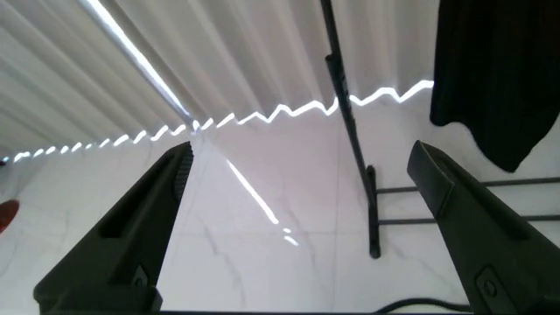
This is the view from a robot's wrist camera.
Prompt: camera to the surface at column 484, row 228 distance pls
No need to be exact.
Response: 0.14 meters

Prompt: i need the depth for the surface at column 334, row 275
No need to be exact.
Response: 1.08 meters

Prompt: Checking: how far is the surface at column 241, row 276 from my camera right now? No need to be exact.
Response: 1.19 meters

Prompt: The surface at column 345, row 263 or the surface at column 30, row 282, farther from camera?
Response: The surface at column 30, row 282

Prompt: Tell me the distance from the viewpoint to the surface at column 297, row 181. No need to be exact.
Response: 1.39 meters

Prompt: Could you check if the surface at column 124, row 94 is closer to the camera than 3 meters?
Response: Yes

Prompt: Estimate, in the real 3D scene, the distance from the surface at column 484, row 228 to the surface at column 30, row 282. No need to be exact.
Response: 2.12 meters

